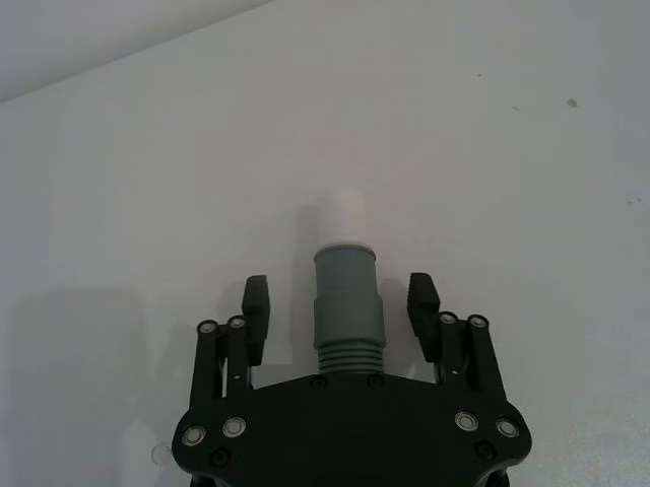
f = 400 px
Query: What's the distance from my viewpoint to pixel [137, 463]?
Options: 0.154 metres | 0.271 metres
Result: 0.154 metres
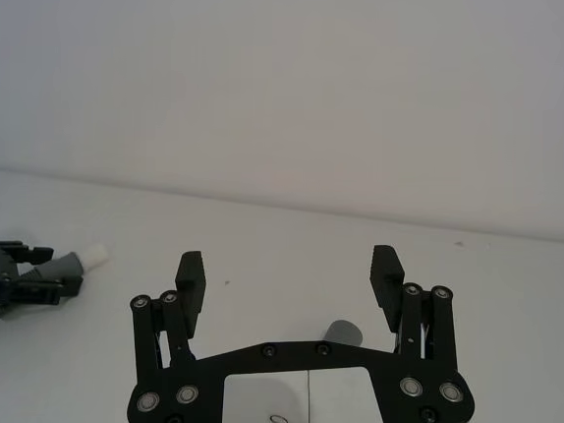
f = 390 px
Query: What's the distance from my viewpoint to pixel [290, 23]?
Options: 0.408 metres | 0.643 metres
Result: 0.408 metres
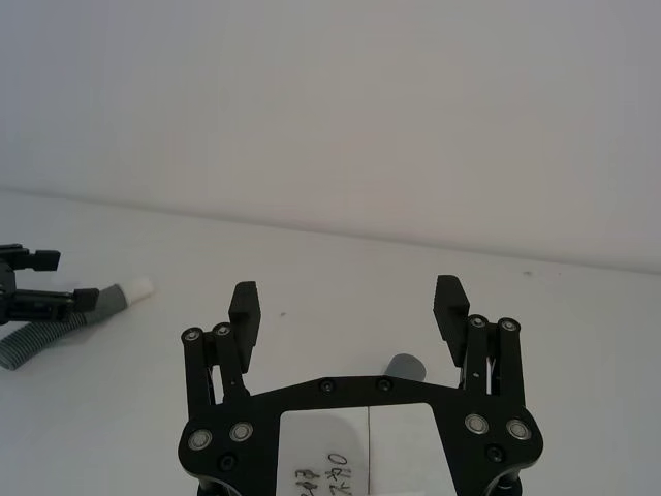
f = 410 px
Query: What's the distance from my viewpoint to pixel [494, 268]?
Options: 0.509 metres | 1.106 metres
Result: 0.509 metres
